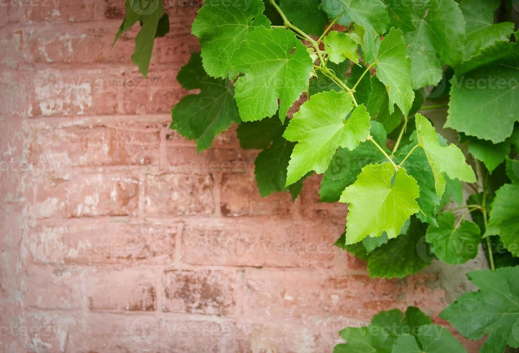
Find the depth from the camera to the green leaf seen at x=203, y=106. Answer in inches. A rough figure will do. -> 32 inches
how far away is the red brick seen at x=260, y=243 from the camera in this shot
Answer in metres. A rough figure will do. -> 0.88 metres
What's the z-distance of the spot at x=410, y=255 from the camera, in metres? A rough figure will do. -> 0.81 metres
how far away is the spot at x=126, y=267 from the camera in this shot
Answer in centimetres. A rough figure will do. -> 92 centimetres
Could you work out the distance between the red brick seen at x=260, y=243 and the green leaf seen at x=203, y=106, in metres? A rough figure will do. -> 0.23 metres
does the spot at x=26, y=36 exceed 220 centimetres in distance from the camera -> no
